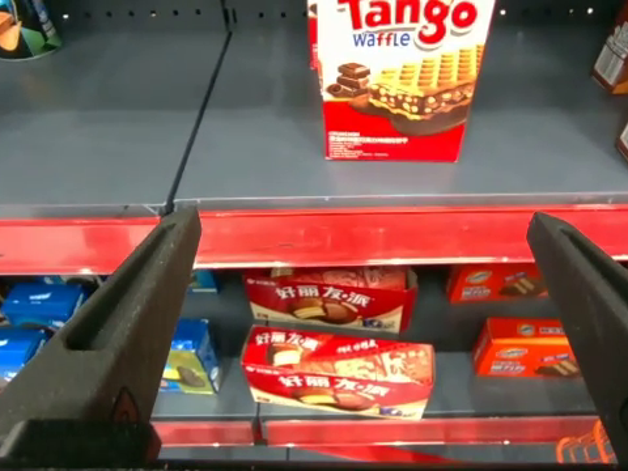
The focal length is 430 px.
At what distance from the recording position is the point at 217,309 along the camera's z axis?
0.694 m

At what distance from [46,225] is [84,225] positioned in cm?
2.6

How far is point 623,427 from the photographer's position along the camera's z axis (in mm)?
79

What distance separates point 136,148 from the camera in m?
0.336

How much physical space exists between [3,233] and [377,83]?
26.7cm

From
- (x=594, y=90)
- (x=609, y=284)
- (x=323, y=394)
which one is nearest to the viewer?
(x=609, y=284)

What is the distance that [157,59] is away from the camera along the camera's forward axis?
433 mm

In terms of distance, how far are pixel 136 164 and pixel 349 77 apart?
17.1cm

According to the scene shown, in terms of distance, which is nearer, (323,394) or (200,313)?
(323,394)

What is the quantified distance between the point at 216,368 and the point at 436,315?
1.126 feet

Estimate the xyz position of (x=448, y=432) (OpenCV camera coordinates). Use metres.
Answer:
(0.191, 0.280, 0.593)

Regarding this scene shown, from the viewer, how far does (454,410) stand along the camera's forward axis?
1.916 ft

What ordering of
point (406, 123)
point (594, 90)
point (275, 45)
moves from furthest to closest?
point (275, 45)
point (594, 90)
point (406, 123)

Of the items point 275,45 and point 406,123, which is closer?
point 406,123

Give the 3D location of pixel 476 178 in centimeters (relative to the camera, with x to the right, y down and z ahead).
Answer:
(11.4, -4.0, 29.2)

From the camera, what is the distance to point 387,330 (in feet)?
2.142

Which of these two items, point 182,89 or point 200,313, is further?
point 200,313

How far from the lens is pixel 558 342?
0.536 m

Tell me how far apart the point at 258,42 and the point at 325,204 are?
0.254 metres

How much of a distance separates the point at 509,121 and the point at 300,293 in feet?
1.263

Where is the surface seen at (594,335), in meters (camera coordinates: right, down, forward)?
(0.060, 0.022, 0.088)

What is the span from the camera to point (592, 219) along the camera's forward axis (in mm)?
274

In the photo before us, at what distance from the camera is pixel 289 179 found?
0.301 m
